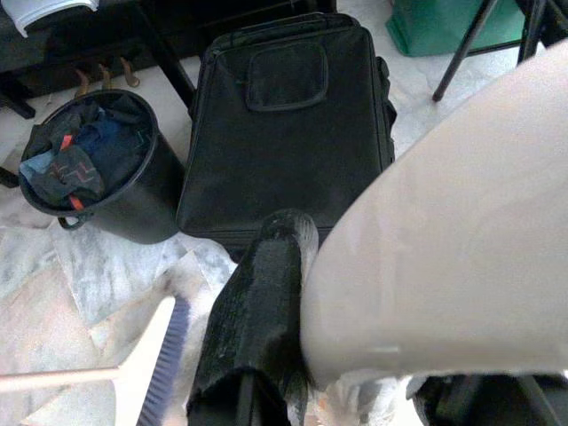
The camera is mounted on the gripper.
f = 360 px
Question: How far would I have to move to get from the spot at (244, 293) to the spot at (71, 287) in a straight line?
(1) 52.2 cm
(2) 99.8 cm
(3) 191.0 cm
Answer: 2

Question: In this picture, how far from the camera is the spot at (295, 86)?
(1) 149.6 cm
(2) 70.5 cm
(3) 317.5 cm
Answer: 2

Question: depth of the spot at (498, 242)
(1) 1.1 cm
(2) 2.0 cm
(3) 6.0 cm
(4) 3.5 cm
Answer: 3

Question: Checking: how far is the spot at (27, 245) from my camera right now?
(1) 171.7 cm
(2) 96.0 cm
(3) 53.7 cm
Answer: 2

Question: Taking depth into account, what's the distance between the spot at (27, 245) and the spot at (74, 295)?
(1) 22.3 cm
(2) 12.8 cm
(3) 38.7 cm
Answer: 1

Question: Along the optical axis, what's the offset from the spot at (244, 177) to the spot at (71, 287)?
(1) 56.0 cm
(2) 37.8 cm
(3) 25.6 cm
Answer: 3

